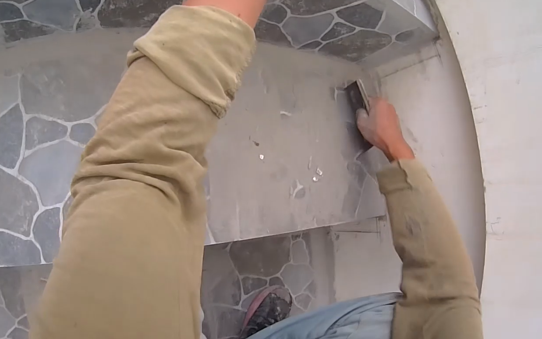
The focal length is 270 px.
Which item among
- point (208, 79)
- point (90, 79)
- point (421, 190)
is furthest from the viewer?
point (421, 190)

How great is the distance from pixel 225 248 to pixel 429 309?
0.464 meters

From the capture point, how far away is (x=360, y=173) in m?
0.546

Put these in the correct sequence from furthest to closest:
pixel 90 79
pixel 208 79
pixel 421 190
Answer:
pixel 421 190, pixel 90 79, pixel 208 79

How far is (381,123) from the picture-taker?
42.3cm

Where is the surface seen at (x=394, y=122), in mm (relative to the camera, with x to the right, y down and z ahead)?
(212, -86, 432)

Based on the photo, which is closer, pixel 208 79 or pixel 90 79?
pixel 208 79

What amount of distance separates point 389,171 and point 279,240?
37.2 cm

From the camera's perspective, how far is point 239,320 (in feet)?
1.938

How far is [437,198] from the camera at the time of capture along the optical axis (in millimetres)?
340

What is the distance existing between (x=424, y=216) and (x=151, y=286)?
0.364 m

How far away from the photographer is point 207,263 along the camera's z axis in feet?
1.959

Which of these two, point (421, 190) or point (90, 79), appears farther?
point (421, 190)

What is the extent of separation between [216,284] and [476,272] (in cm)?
55.4

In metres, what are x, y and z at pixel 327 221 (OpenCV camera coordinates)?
(0.105, 0.095, 0.485)

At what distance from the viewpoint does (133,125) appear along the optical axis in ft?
0.503

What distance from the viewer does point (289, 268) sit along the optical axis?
2.256 feet

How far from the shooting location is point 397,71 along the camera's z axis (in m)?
0.524

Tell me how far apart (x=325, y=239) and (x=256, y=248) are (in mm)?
217

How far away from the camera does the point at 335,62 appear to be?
0.559 metres

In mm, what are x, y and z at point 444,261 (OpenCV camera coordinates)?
(243, 118, 302)

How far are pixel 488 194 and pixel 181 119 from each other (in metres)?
0.439
